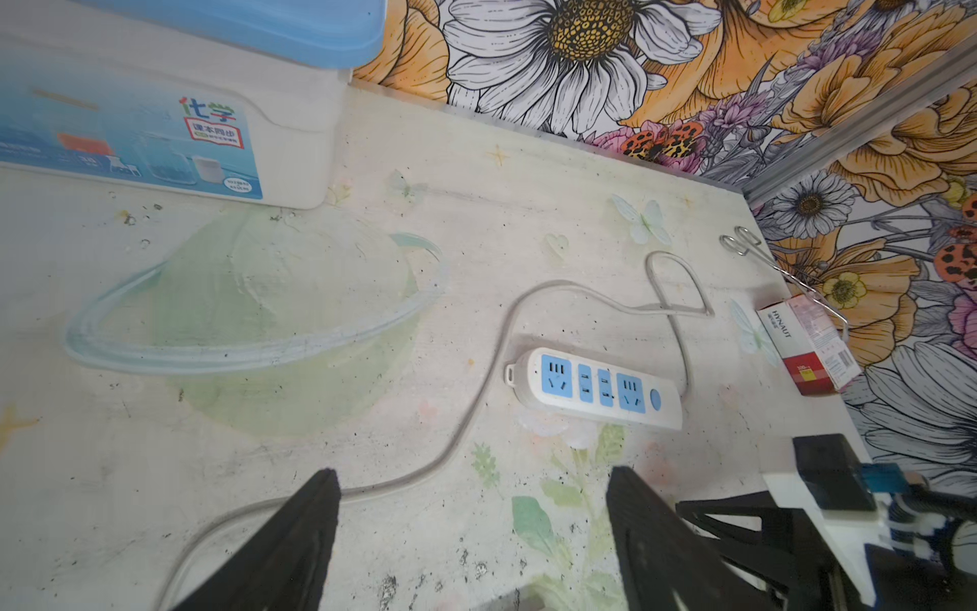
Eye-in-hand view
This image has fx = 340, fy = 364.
Forward distance along the gripper's axis, fingertips to the power strip @ [561, 383]?

19.3 cm

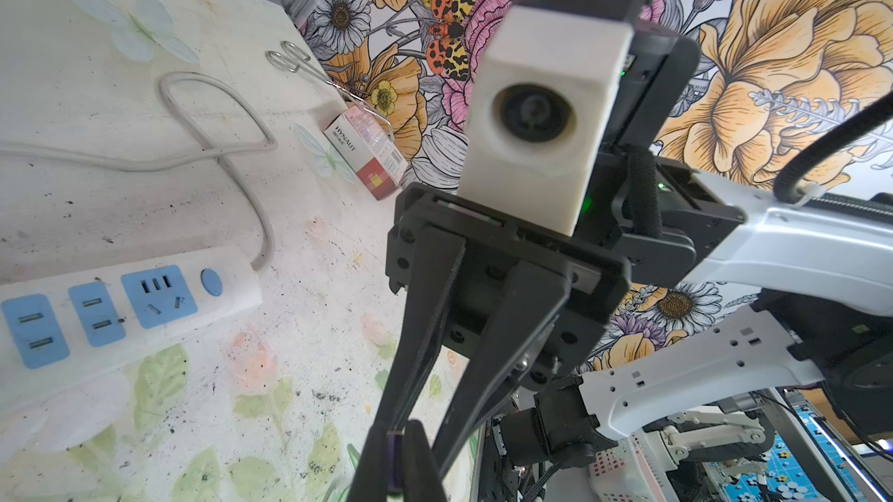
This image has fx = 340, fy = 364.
Forward distance along the gripper's axis, fingertips to the power strip @ [20, 340]?

6.1 cm

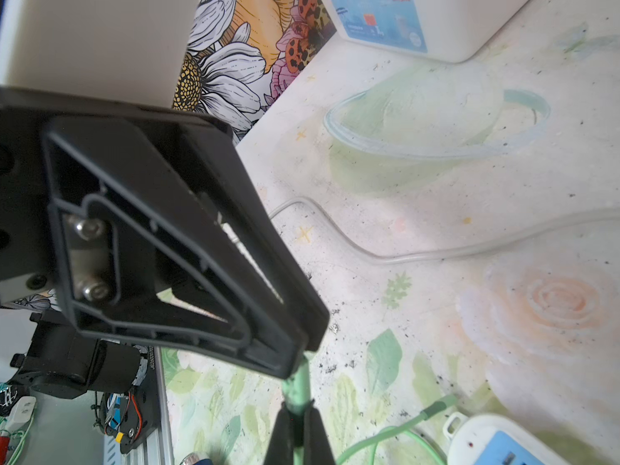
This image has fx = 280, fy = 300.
Forward distance along the gripper's axis, fingertips to the white power strip @ [502, 463]?

3.1 cm

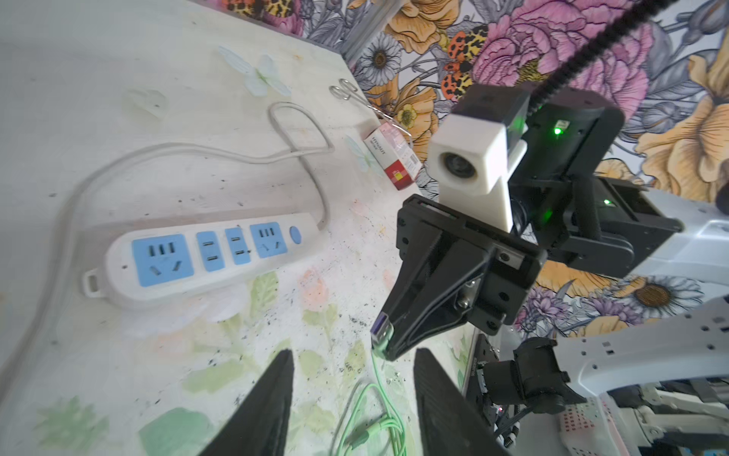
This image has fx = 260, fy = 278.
Forward distance along the gripper's axis, fingertips to the power strip @ [163, 265]?

9.6 cm

